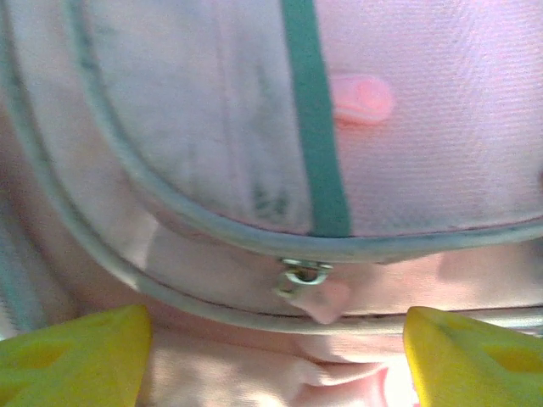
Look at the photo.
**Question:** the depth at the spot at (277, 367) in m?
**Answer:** About 0.121 meters

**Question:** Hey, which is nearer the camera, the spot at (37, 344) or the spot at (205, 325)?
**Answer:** The spot at (37, 344)

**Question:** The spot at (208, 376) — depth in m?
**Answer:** About 0.116 meters

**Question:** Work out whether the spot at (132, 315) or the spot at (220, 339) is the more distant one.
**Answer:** The spot at (220, 339)

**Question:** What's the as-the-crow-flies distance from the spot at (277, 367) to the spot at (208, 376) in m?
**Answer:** About 0.025 meters

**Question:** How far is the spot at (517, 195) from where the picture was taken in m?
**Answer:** About 0.086 meters

